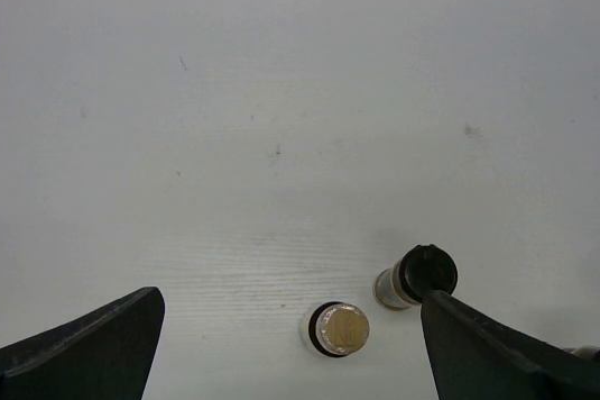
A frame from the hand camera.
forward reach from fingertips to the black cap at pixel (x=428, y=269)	9.7 centimeters
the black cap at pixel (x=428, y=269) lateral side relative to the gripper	right
